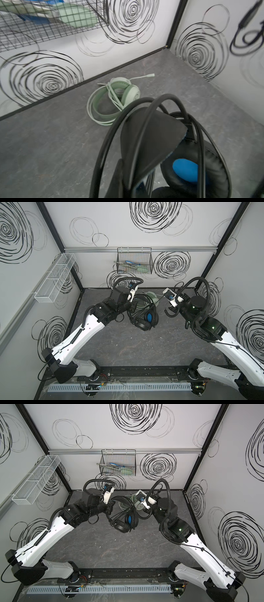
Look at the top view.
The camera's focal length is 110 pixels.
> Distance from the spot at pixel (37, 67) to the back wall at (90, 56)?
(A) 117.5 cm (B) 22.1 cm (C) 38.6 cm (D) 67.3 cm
B
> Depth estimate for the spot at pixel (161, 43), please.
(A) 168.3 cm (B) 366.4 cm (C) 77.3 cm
C
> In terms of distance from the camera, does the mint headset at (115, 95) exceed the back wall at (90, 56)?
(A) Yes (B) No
B
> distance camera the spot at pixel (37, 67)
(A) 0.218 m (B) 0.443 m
B
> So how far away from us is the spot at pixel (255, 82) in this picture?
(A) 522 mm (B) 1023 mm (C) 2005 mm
A
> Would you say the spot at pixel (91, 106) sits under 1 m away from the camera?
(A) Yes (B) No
A
